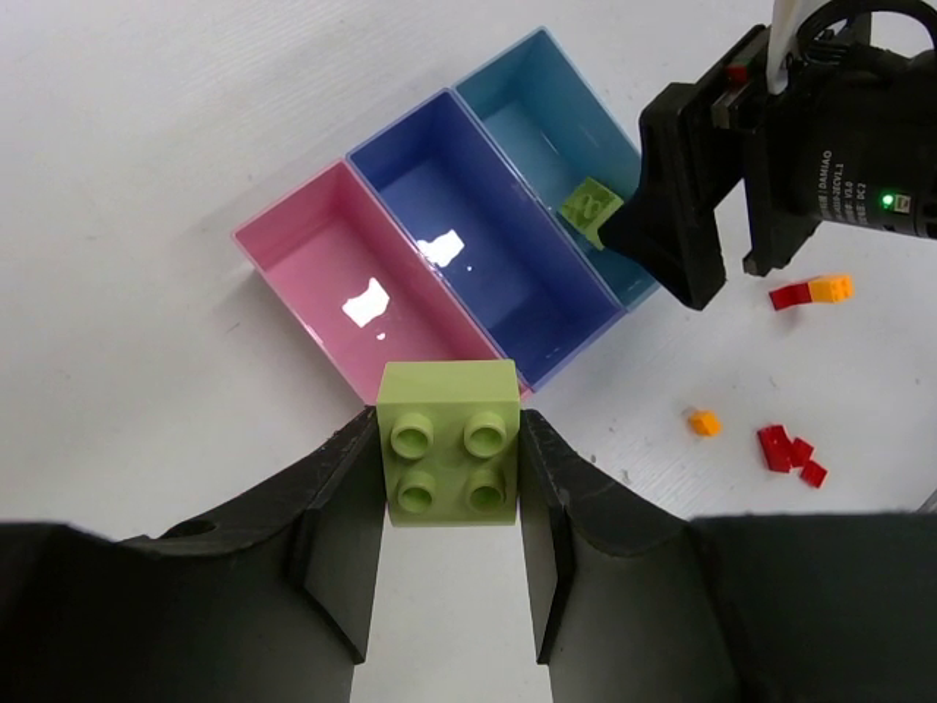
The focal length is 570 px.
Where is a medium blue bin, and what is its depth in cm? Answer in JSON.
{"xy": [434, 169], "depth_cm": 39.0}
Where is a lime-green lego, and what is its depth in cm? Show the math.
Position in the image: (447, 413)
Opposite edges: (447, 363), (449, 524)
Apparent size = √((449 - 447)² + (524 - 363)²) = 161 px
Physical size ≈ 3.9 cm
Distance from the camera = focal length × physical size / apparent size = 570 × 3.9 / 161 = 13.8 cm
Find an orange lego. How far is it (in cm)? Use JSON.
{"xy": [704, 421], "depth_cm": 40.3}
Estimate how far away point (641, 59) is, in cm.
43.6
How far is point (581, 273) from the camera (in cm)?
34.0
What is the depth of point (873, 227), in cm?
21.3
